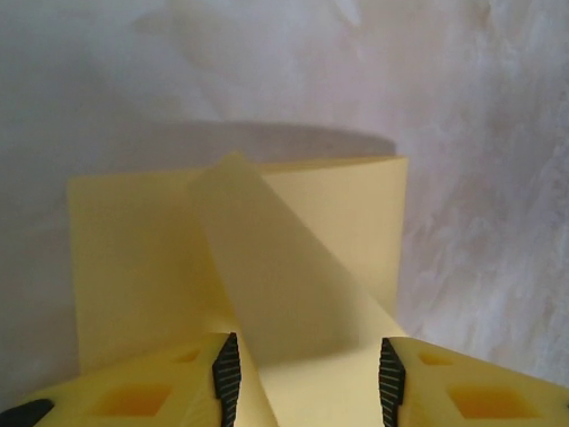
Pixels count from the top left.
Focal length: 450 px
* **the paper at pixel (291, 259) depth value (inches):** 4.0
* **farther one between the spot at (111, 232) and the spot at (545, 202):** spot at (545, 202)
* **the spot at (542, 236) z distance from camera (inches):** 10.2
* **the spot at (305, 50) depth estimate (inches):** 4.2
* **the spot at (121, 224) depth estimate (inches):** 3.3
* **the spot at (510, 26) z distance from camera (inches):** 7.3
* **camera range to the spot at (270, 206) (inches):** 3.9
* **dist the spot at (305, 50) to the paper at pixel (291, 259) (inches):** 2.0
